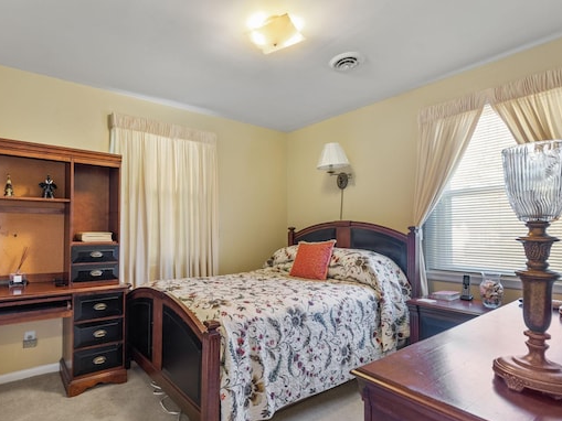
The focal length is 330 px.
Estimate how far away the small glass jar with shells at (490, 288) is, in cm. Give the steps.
Edge pixels: (491, 273), (491, 308)
Real span ≈ 26.2 cm
Span in the image = 308 - 273 = 35 px
Distance from the camera = focal length × real span / span in the image = 330 × 26.2 / 35 = 247.0 cm
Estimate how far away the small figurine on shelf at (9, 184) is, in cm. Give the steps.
Edge pixels: (8, 174), (8, 197)
Real span ≈ 18.0 cm
Span in the image = 197 - 174 = 23 px
Distance from the camera = focal length × real span / span in the image = 330 × 18.0 / 23 = 258.3 cm
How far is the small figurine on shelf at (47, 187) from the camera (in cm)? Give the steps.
Edge pixels: (47, 175), (47, 198)
Real span ≈ 19.8 cm
Span in the image = 198 - 175 = 23 px
Distance from the camera = focal length × real span / span in the image = 330 × 19.8 / 23 = 284.1 cm
